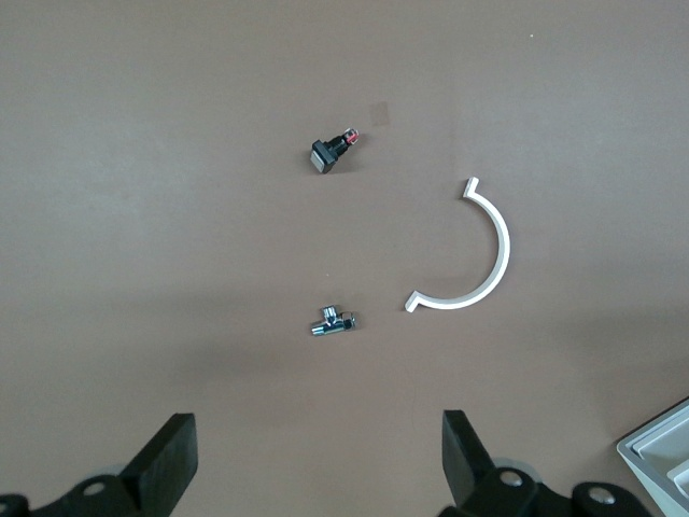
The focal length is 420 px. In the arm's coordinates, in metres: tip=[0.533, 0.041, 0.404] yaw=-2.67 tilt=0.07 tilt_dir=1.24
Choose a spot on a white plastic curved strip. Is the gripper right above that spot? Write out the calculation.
White plastic curved strip: pixel (417, 298)
Where the gripper would land: (355, 268)
Offset right in the image ~ 0.082 m
Offset up in the image ~ -0.039 m
Image right, in the arm's axes = (cos(yaw), sin(yaw)) = (cos(-2.67), sin(-2.67)) = (-0.891, -0.454)
Image up, in the arm's axes = (-sin(yaw), cos(yaw)) = (0.454, -0.891)
Move = offset right * image right + offset up * image up = 0.082 * (-0.891, -0.454) + (-0.039) * (0.454, -0.891) = (-0.091, -0.002) m
Goal = tip + move = (0.533, 0.041) + (-0.091, -0.002) = (0.442, 0.039) m
Distance to move = sqrt((-0.091)**2 + (-0.002)**2) = 0.091 m
Lined up (within 0.02 m)? 0.091 >= 0.02, so no
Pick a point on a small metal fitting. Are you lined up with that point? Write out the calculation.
Small metal fitting: pixel (334, 322)
Where the gripper would land: (355, 268)
Offset right in the image ~ -0.028 m
Offset up in the image ~ -0.071 m
Image right, in the arm's axes = (cos(yaw), sin(yaw)) = (cos(-2.67), sin(-2.67)) = (-0.891, -0.454)
Image up, in the arm's axes = (-sin(yaw), cos(yaw)) = (0.454, -0.891)
Move = offset right * image right + offset up * image up = -0.028 * (-0.891, -0.454) + (-0.071) * (0.454, -0.891) = (-0.007, 0.076) m
Goal = tip + move = (0.533, 0.041) + (-0.007, 0.076) = (0.526, 0.117) m
Distance to move = sqrt((-0.007)**2 + 0.076**2) = 0.076 m
Lined up (within 0.02 m)? 0.076 >= 0.02, so no
